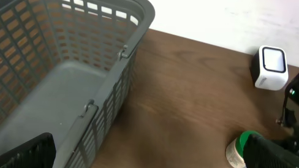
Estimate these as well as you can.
What distance is the scanner @ [270, 68] from the camera at? Answer in cm. -> 61 cm
What is the depth value of pixel [60, 108]? Answer in cm. -> 52 cm
Which is farther away in this picture, pixel [281, 43] or pixel [37, 103]? -> Pixel [281, 43]
Between pixel [294, 16] and the scanner @ [270, 68], how far is it? Answer in cm. -> 17 cm
Depth of pixel [73, 42] from the viewer? Answer in cm. -> 54 cm
What's the depth to pixel [294, 16]? Answer in cm. -> 60 cm
